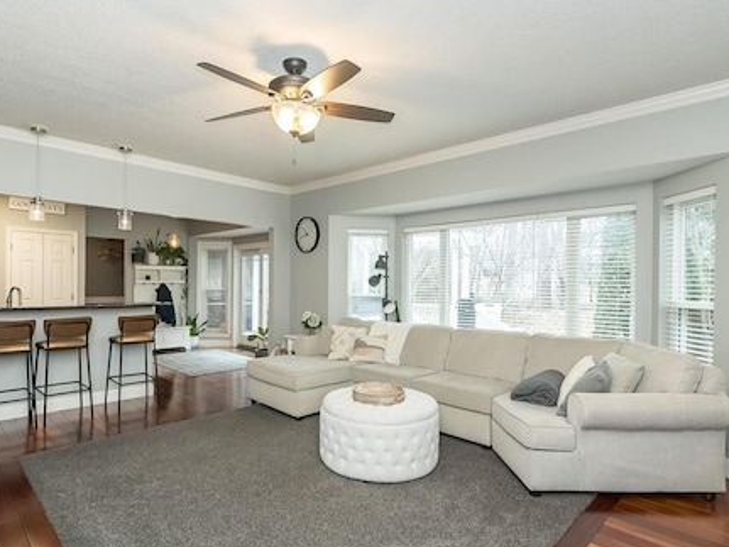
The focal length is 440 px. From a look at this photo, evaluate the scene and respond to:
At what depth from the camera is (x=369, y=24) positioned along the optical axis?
97.6 inches

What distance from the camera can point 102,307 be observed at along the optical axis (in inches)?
190

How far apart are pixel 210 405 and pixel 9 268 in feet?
14.3

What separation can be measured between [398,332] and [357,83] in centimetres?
274

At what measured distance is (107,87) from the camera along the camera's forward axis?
318 centimetres

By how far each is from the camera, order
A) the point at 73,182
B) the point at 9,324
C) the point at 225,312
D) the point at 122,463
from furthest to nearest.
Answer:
the point at 225,312 > the point at 73,182 > the point at 9,324 > the point at 122,463

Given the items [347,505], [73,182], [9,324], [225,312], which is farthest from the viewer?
[225,312]

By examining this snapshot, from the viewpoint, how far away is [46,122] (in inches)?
153

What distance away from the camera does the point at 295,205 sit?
6.66 meters

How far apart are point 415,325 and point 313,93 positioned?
3.10 metres

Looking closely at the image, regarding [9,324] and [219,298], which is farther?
[219,298]

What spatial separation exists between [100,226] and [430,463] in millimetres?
7699

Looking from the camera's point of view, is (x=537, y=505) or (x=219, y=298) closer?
(x=537, y=505)

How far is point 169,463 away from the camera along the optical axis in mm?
3144

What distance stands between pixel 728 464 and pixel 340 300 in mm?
4221

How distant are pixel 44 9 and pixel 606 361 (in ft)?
13.3

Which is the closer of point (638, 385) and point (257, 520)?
point (257, 520)

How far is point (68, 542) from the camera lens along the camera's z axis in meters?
2.12

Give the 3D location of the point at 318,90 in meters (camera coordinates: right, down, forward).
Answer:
(-0.26, -1.01, 2.50)

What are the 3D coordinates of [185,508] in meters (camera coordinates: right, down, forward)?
(-1.07, 1.39, 2.49)

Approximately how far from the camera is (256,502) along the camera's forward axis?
260cm

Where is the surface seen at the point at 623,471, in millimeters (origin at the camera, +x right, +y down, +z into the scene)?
(1627, 1258, 2820)

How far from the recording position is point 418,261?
6058mm
